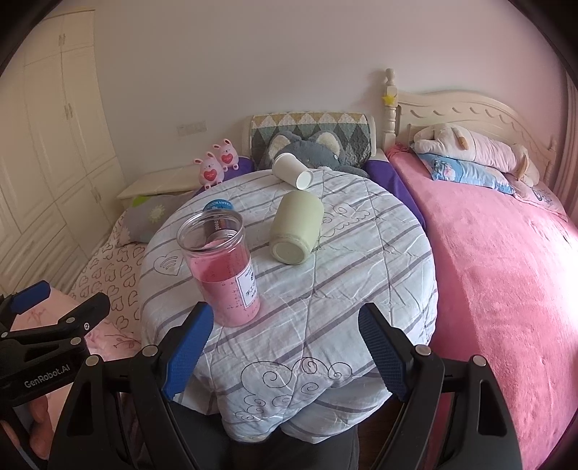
Operator: Relative to the camera, is the surface at 177,364 farther off than the surface at 135,252?
Robot: no
Operator: Find the depth of the pale green cup. In inches, please.
Robot: 12.3 in
Operator: Point to a white paper cup, then give the depth in inches.
Robot: 292,171, 19.7 in
Operator: For this image, determine the depth of the surface at 214,229. In inches, please.
Robot: 8.9 in
Operator: ok so the striped cloth-covered round table seen at 361,275 and the surface at 106,216, which one is further away from the camera in this shot
Robot: the surface at 106,216
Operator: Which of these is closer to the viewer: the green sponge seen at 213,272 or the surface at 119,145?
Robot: not in view
